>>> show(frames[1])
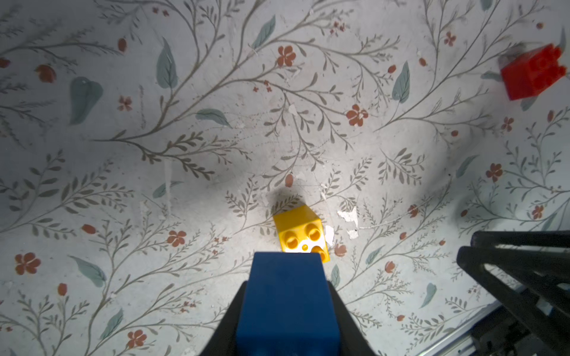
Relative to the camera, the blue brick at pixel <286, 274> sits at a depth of 8.1 cm.
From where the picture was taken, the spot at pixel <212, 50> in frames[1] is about 15.2 cm away.
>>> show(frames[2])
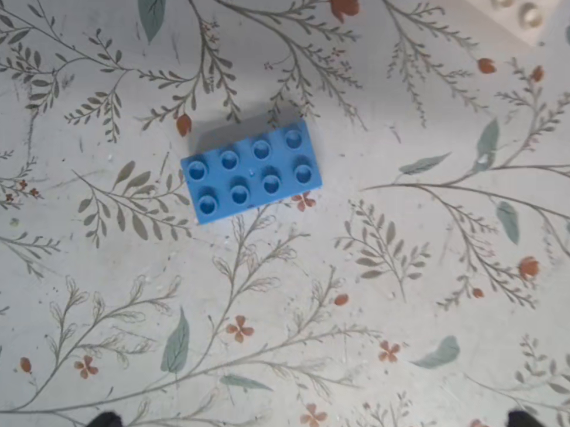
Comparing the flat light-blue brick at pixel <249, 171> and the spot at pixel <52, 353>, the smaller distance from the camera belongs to the flat light-blue brick at pixel <249, 171>.
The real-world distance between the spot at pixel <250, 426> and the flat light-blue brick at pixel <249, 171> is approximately 13.6 cm.
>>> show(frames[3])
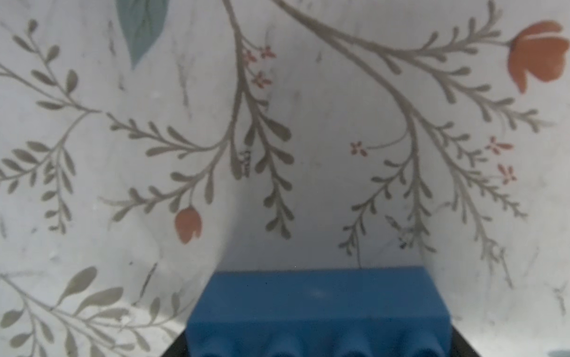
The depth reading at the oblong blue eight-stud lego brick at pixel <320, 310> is 8.0 cm.
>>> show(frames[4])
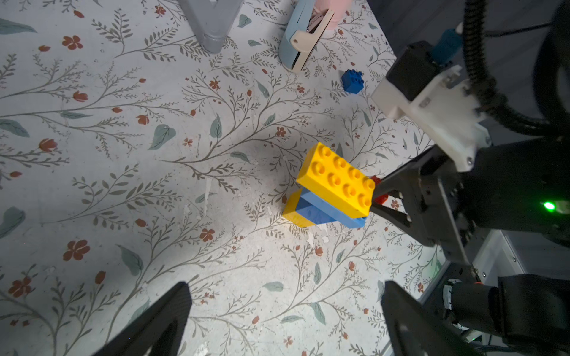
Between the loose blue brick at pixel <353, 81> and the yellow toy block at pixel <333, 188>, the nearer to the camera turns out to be the yellow toy block.
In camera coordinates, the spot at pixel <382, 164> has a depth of 37.3 cm.
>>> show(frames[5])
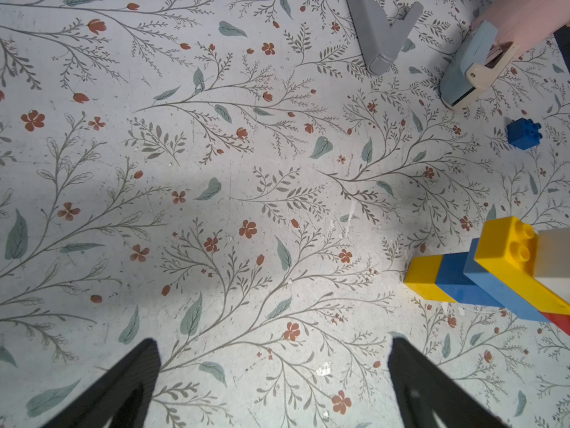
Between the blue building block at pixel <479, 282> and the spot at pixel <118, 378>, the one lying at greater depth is the blue building block at pixel <479, 282>.
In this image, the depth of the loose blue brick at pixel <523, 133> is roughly 36.7 cm.
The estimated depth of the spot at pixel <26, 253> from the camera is 16.9 cm.
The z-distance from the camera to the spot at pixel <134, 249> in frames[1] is 15.9 cm.
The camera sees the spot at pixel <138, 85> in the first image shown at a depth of 14.6 cm.
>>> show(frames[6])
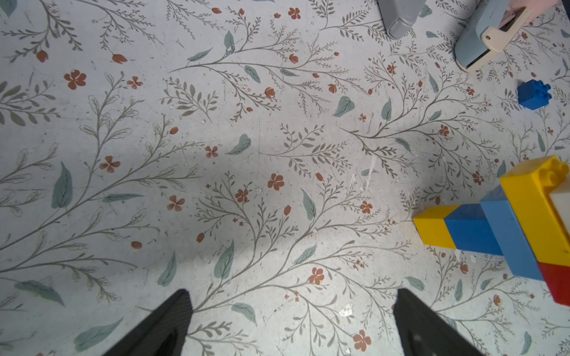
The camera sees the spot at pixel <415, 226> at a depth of 24.4 cm.
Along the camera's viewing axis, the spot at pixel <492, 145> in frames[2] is 20.5 cm out.
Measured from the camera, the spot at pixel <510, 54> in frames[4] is 41.7 cm away.
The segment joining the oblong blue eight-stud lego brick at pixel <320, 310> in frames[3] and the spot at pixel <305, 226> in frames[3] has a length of 2.1 cm.
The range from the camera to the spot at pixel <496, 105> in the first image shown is 19.9 cm.
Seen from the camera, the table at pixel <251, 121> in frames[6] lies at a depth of 22.4 cm.
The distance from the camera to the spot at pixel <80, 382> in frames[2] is 22.8 cm.
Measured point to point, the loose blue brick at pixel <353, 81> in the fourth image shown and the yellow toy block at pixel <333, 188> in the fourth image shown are 28.5 cm apart.
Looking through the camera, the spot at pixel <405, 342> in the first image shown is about 21.5 cm away.
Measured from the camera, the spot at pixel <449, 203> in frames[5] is 31.6 cm away.
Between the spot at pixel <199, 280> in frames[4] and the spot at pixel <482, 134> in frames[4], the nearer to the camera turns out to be the spot at pixel <482, 134> in frames[4].
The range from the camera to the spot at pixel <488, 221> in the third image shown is 8.5 cm.
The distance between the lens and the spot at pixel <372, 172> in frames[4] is 35.5 cm.
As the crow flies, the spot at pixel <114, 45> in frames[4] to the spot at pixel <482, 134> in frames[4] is 37.2 cm.
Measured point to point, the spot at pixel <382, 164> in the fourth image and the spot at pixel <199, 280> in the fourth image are 34.1 cm apart.
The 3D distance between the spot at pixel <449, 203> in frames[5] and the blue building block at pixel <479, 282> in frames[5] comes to 14.8 cm.
